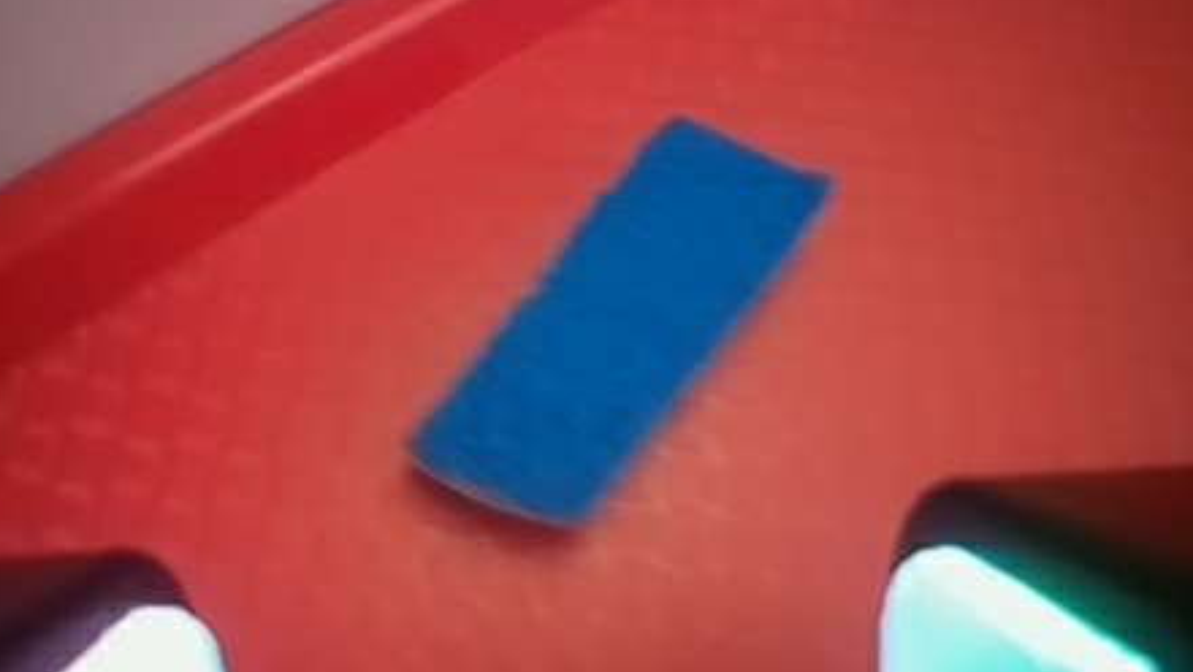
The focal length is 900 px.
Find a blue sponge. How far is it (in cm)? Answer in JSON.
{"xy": [681, 245], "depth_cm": 15.6}
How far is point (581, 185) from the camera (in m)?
0.16
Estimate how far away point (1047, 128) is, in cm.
17.9
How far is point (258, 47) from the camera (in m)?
0.15
